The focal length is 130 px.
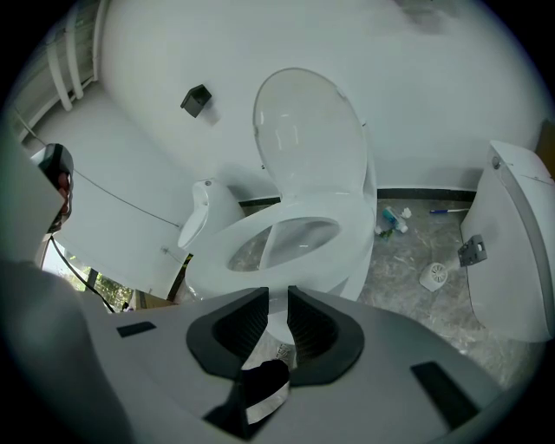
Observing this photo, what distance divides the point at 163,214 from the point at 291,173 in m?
1.57

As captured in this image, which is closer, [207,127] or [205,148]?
[207,127]

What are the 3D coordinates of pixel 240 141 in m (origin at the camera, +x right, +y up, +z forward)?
(-0.251, 0.558, 0.797)

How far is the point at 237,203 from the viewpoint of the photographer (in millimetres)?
1186

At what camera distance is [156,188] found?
1144 millimetres

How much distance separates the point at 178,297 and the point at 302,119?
1953mm

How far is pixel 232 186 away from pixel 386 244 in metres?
1.37

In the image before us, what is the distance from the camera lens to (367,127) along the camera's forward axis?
26.5cm

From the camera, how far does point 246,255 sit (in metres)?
1.07

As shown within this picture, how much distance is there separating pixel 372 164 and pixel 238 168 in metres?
0.99

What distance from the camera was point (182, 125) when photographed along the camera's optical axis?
2.520ft

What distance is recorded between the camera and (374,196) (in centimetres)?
36.4

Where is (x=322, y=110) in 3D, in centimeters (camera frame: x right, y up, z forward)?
(11.6, 29.2, 26.8)

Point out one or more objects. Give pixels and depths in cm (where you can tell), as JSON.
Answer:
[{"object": "seat", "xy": [346, 251]}, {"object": "lid", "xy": [309, 139], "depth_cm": 34.2}]

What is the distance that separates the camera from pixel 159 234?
3.947 ft

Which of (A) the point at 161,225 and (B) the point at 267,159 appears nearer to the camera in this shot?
(B) the point at 267,159

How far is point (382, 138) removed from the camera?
452mm

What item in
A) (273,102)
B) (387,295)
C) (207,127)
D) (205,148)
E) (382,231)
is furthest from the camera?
(205,148)
